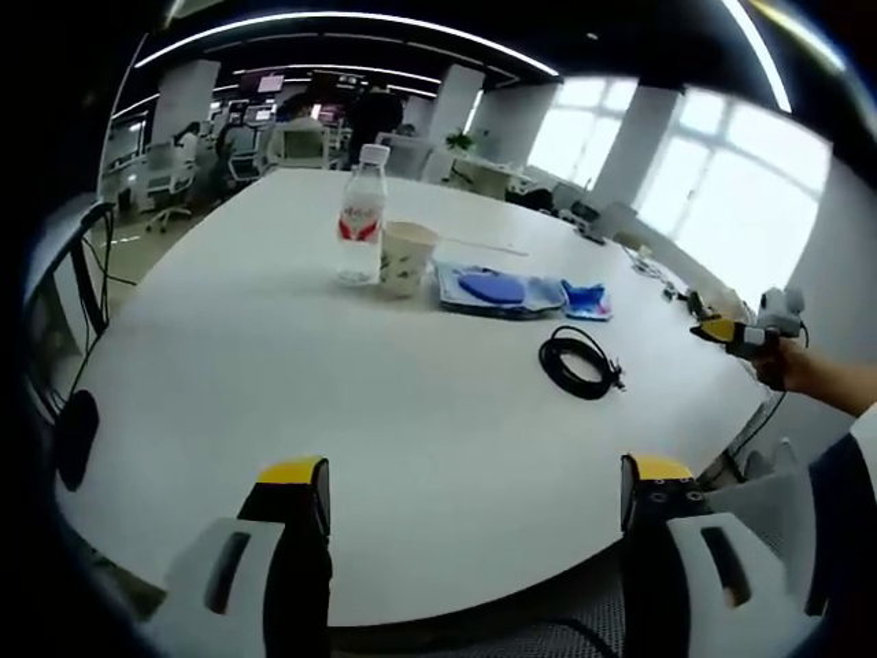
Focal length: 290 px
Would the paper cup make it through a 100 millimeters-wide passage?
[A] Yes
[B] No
[A]
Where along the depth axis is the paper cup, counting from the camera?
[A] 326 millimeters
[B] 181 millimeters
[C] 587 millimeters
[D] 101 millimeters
[A]
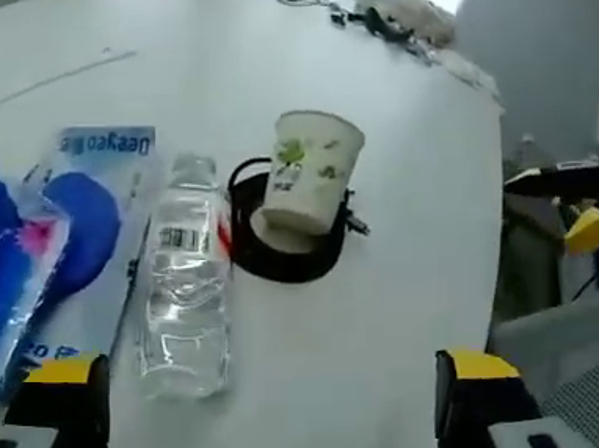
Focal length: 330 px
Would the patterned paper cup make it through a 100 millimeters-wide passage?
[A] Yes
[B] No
[A]
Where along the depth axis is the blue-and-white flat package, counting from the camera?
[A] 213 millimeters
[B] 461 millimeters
[A]
